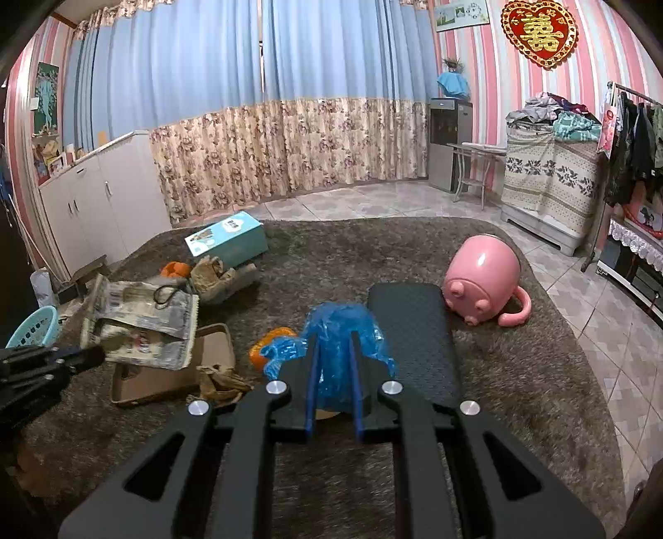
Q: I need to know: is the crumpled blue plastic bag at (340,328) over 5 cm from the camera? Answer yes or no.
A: Yes
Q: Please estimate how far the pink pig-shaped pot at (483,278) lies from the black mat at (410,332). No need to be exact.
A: Around 9 cm, point to point.
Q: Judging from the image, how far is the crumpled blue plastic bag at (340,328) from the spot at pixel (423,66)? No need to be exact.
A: roughly 319 cm
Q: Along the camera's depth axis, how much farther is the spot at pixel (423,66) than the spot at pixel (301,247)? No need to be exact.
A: 165 cm farther.
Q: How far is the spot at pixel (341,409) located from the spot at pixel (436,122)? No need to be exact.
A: They're about 296 cm apart.
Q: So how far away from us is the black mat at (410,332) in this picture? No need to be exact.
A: About 22 cm.
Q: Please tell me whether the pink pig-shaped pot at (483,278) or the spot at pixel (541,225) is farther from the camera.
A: The farther one is the spot at pixel (541,225).
